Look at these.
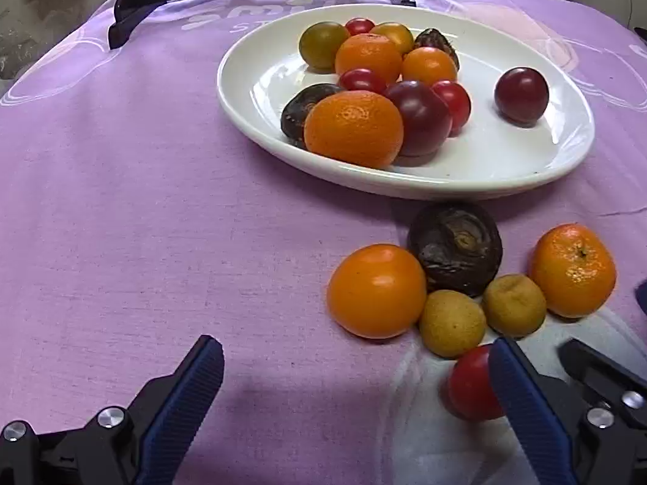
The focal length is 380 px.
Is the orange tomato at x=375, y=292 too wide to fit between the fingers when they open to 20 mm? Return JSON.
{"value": true}
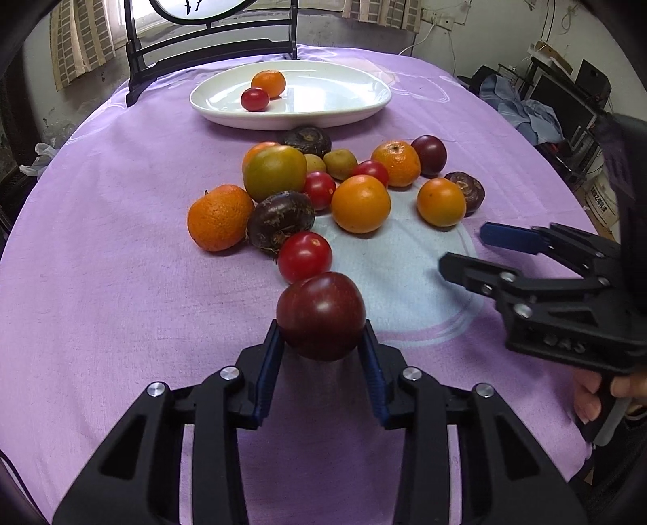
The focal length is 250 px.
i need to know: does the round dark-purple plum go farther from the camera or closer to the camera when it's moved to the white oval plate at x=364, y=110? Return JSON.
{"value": "farther"}
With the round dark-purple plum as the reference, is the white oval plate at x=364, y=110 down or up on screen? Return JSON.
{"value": "up"}
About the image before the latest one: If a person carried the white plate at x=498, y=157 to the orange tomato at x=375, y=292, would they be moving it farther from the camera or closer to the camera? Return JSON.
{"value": "closer"}
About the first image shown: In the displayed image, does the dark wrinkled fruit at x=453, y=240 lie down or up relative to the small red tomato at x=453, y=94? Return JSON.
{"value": "down"}
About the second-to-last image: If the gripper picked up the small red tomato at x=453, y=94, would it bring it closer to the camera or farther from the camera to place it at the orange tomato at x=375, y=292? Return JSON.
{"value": "closer"}
